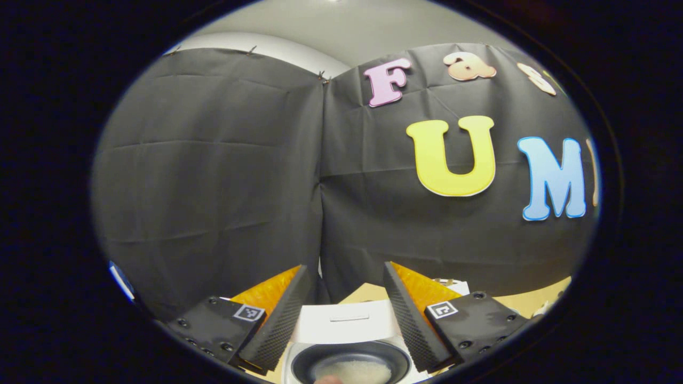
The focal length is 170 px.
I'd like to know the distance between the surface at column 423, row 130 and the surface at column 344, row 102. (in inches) 20.7 inches
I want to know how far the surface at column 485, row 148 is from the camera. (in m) 0.416 meters
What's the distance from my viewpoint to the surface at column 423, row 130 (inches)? 22.6 inches
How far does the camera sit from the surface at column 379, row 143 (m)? 0.714 meters
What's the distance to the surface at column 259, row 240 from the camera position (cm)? 68.4 centimeters
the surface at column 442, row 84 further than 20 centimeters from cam yes
